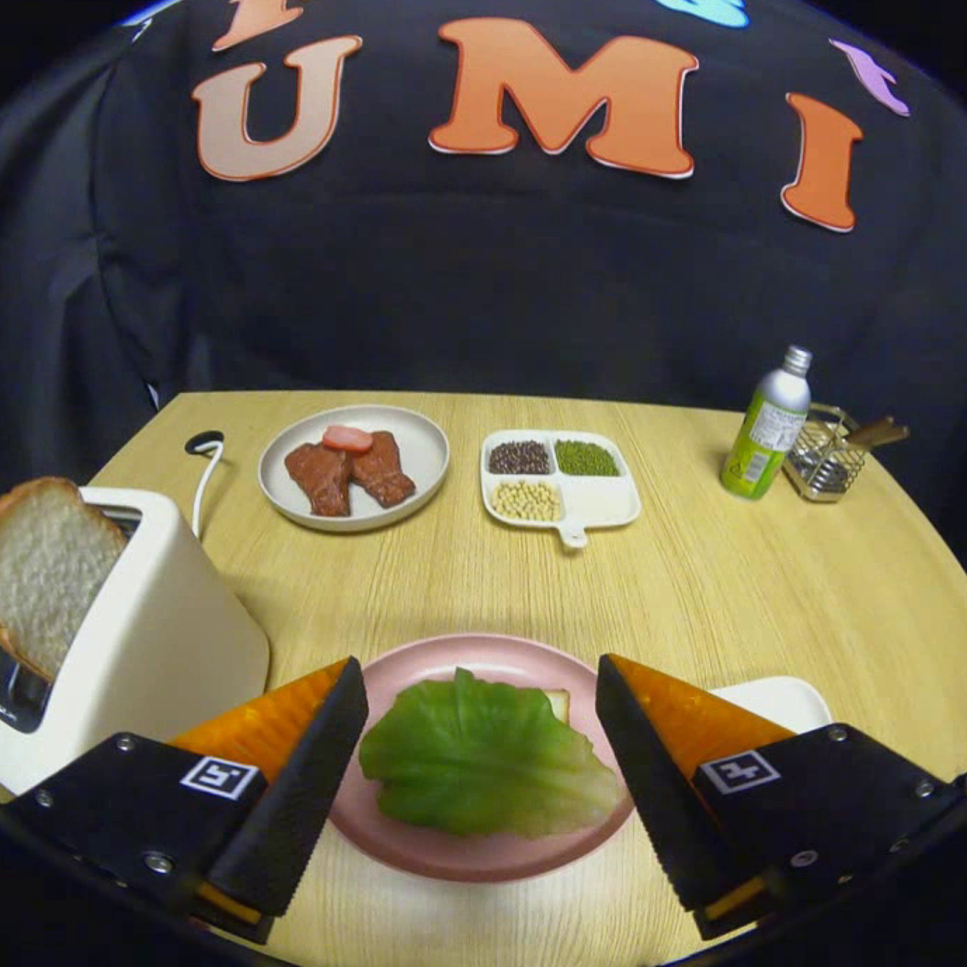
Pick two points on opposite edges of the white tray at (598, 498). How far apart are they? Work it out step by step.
Real size ≈ 16.4 cm
Edges: (482, 489), (636, 489)
Apparent size = 636 − 482 = 154 px
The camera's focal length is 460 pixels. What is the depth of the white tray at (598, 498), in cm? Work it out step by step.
Distance = focal length × real size ÷ apparent size = 460 × 16.4 ÷ 154 = 49.0 cm
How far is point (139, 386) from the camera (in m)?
0.717
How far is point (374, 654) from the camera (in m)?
0.309
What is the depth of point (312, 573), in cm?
36.9
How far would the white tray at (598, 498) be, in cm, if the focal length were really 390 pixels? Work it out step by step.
Distance = focal length × real size ÷ apparent size = 390 × 16.4 ÷ 154 = 41.5 cm
